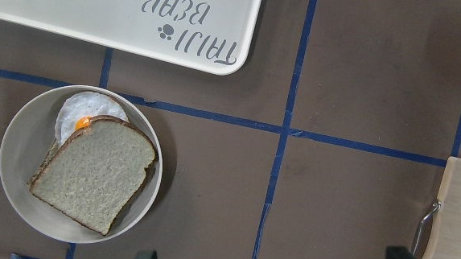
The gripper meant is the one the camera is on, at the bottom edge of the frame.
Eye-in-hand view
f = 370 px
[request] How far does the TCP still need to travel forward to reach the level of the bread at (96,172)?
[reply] Something like 29.7 cm.
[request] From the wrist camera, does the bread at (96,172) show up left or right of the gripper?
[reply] I'd say left.
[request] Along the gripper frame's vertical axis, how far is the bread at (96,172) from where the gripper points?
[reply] It's 3.7 cm down.
